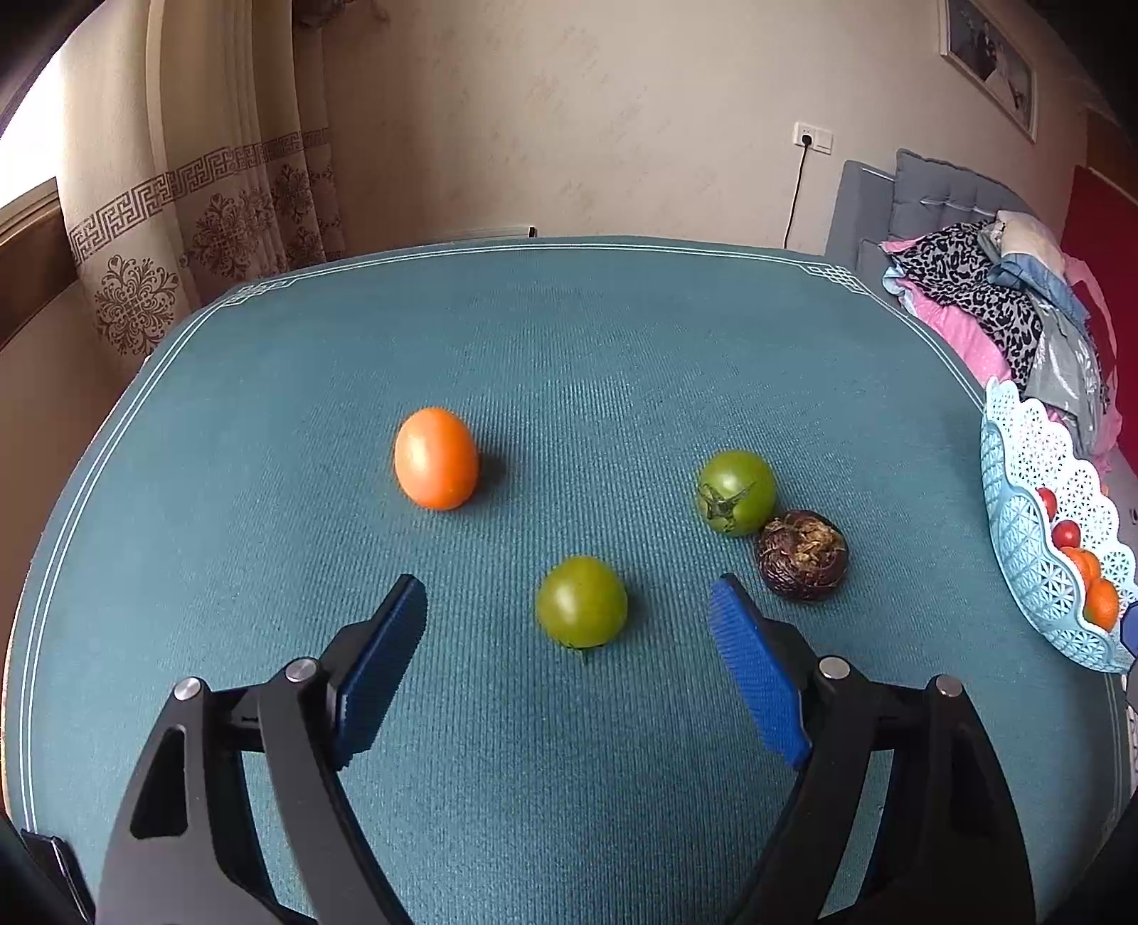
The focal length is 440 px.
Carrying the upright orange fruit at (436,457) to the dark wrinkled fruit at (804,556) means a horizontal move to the right in the frame.
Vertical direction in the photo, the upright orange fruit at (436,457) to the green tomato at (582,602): down.
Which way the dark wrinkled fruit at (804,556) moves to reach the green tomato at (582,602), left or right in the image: left.
